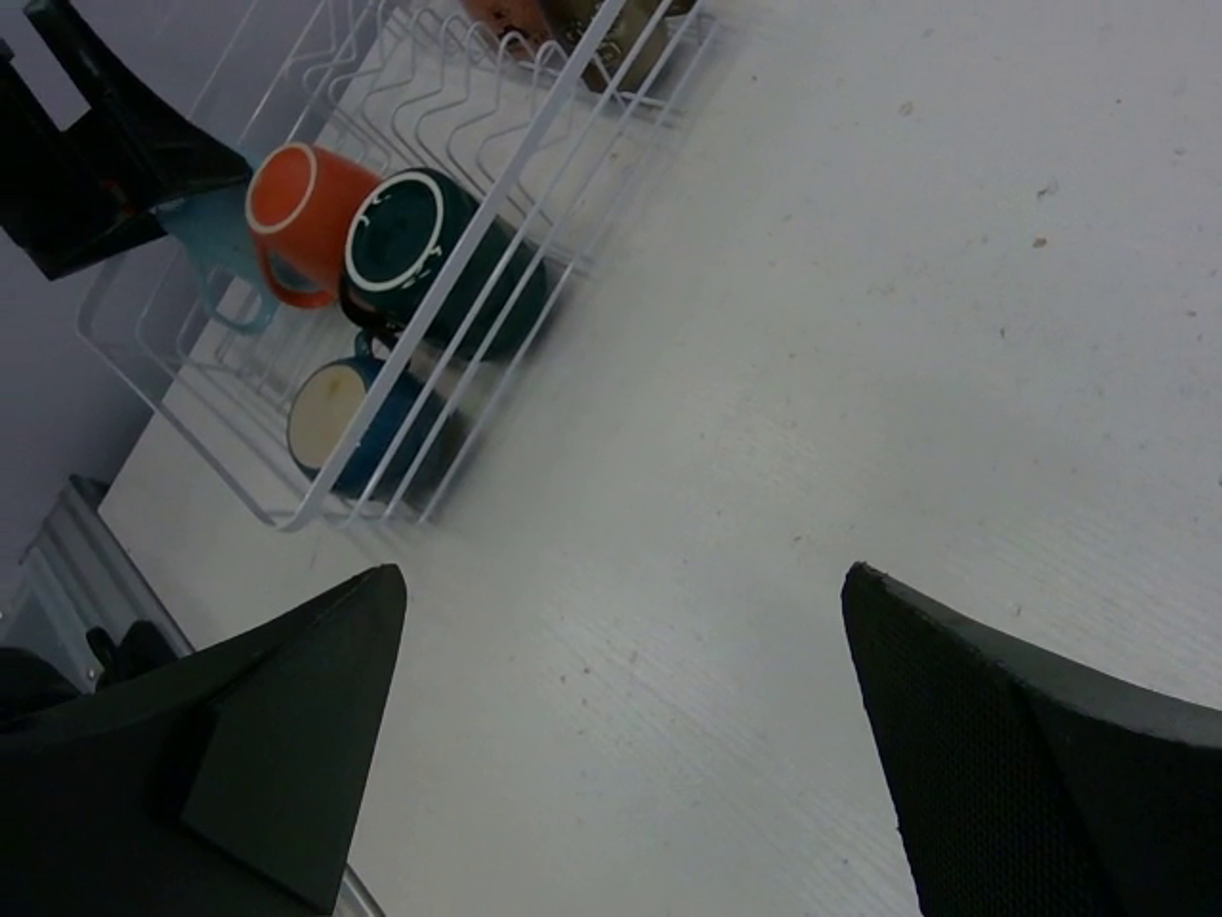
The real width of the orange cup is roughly 62 millimetres.
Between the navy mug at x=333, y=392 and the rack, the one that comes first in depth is the navy mug.
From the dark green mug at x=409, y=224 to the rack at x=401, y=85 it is 283 millimetres.
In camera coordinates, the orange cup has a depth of 412 millimetres.
